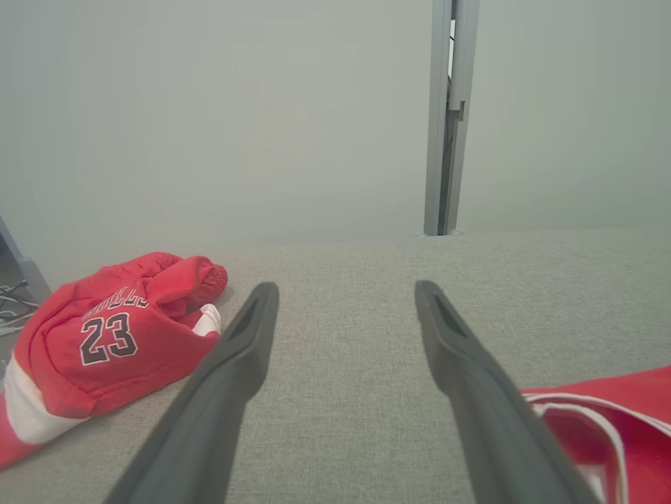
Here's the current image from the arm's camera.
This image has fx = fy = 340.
> How far does point (395, 407) sit from point (138, 370)? Give it in cm. Format: JSON
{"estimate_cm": 17.3}
> Which one is farther, camera-wise: point (426, 118) or point (224, 237)? Format: JSON
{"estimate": "point (224, 237)"}
> From where this photo was taken, how far away is point (138, 370)? Give it in cm. Format: JSON
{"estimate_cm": 23.8}
